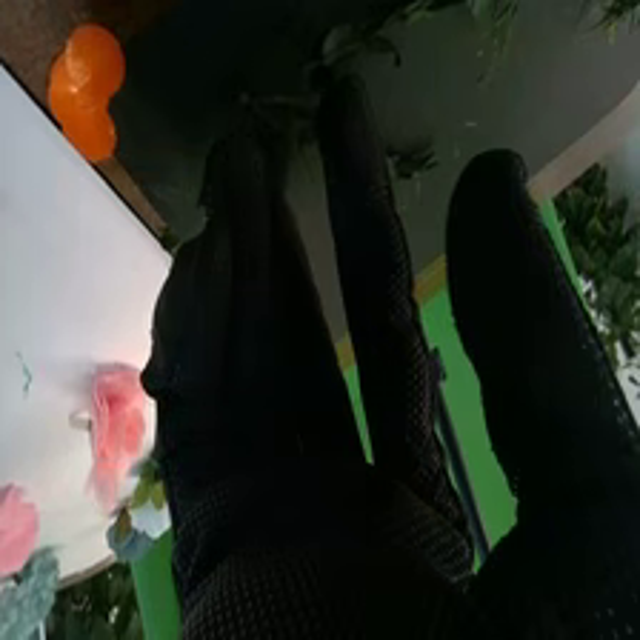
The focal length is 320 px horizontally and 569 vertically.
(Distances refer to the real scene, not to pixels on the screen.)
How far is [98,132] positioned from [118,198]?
0.068 feet

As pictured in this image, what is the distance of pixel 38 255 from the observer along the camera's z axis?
0.110 m

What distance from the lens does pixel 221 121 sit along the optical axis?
11.3cm

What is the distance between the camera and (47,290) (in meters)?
0.120

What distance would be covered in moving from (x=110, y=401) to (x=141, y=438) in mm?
22

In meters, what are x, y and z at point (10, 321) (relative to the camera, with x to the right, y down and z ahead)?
(-0.118, 0.001, 0.120)

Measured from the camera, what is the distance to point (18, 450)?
0.171 m

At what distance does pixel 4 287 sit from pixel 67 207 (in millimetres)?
31

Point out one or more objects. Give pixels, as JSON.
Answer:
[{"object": "leafy sprig", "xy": [344, 47]}]

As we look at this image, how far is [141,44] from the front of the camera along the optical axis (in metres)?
0.087

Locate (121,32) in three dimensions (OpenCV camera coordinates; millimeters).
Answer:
(-53, -42, 84)

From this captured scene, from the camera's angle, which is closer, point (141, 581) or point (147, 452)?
point (147, 452)

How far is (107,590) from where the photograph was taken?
247.1 cm

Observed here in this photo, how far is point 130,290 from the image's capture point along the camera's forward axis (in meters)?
0.143

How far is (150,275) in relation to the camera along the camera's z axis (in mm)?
143

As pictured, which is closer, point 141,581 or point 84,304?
point 84,304

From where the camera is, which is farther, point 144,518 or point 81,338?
point 144,518
